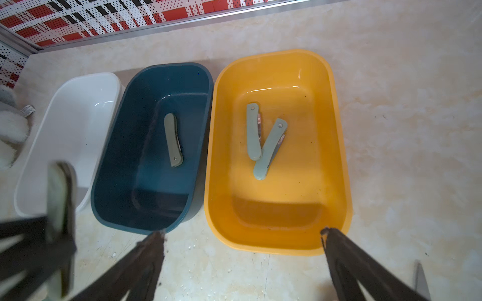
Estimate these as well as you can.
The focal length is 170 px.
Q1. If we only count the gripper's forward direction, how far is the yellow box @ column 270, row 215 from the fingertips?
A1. 11.8 cm

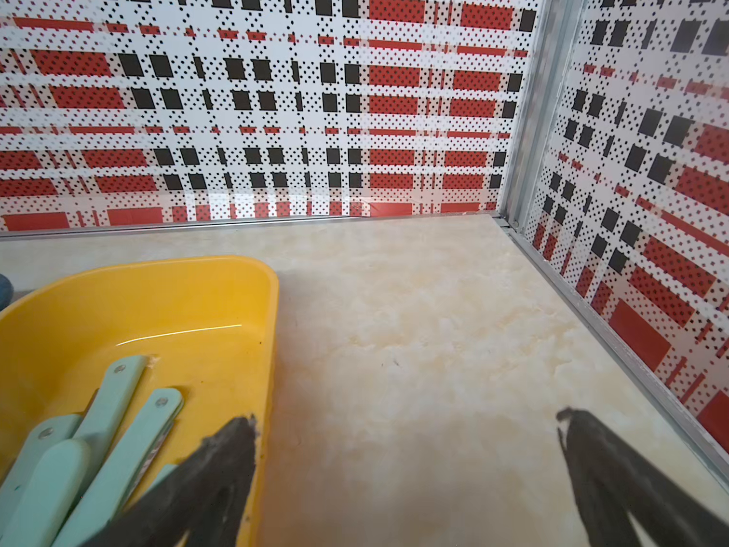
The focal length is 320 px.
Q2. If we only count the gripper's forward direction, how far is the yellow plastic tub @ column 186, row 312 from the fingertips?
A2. 16.1 cm

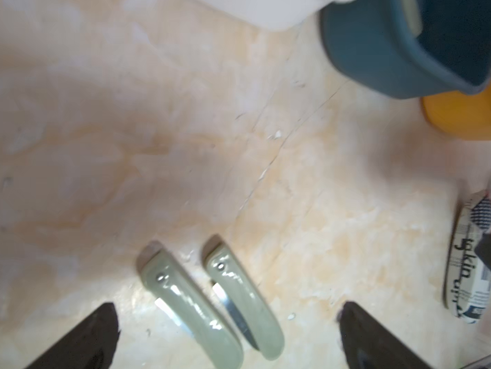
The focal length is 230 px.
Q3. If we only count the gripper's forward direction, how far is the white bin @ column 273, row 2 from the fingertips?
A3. 10.1 cm

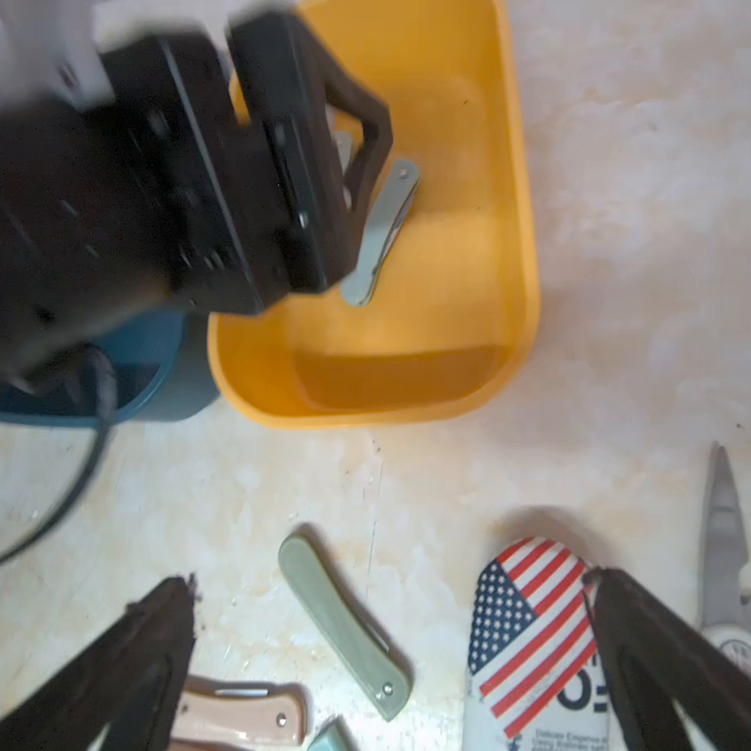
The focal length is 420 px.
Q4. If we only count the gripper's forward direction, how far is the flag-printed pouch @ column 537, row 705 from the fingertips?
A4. 3.7 cm

